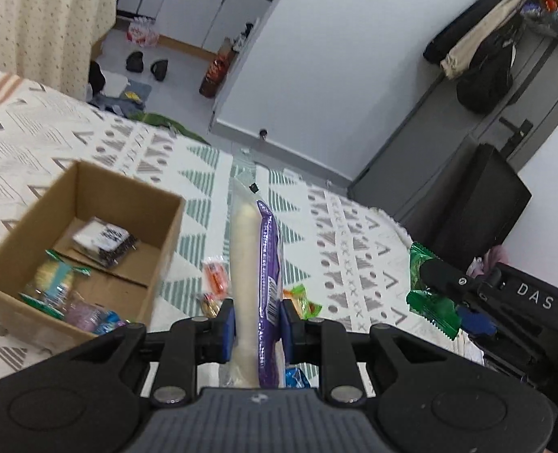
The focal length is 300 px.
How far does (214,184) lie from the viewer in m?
0.544

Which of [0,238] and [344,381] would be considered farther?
[0,238]

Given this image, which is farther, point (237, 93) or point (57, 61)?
point (237, 93)

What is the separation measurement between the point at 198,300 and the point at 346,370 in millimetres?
328

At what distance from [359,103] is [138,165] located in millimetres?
1306

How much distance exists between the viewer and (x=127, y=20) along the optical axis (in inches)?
84.58

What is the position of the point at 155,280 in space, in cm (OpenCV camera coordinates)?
(-10.7, 4.7, 24.3)

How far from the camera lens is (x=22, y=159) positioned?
0.348 m

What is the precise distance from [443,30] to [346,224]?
1.235 meters

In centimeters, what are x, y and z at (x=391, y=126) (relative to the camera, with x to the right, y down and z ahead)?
(64.1, -56.4, 155.4)

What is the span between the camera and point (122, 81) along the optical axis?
1.434m

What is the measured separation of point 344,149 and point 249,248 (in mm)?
1638

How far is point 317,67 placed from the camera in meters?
1.318

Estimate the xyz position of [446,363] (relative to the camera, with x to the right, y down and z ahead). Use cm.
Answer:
(4.5, 3.6, 6.6)

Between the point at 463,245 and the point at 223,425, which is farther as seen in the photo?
the point at 463,245

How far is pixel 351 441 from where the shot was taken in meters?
0.045

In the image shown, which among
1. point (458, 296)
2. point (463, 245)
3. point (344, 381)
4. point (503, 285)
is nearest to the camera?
point (344, 381)

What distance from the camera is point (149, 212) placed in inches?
13.52

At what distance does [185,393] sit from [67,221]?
0.365m

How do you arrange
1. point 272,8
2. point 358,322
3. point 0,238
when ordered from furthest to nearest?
point 272,8 → point 358,322 → point 0,238

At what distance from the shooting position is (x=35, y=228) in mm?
238

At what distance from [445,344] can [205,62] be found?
2484 mm

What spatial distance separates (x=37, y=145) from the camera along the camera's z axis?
38.2 cm
